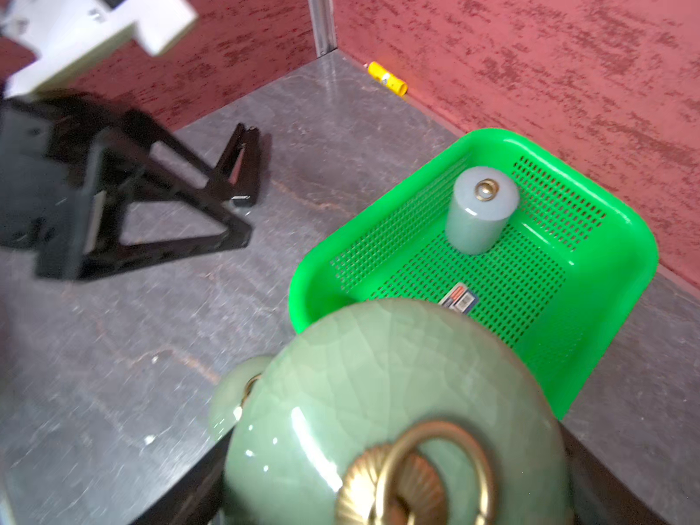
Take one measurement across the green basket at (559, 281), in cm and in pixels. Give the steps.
Actual span: about 26.9 cm
Edge pixels: (368, 207), (600, 356)
Span in the image = sqrt((600 - 368)^2 + (356 - 207)^2) = 276 px
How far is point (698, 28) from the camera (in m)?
0.30
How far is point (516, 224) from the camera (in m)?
0.45
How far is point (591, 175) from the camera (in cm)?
45.8
